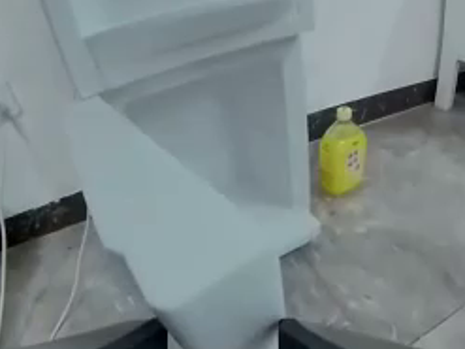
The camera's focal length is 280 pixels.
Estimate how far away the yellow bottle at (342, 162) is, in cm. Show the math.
Physical size ≈ 20.3 cm
Opposite edges: (342, 106), (342, 195)
Size in pixels = 195 - 106 = 89 px
Depth = focal length × physical size / size in pixels = 280 × 20.3 / 89 = 63.9 cm
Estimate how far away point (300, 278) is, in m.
0.50
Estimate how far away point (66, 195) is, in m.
0.69
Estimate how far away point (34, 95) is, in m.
0.55
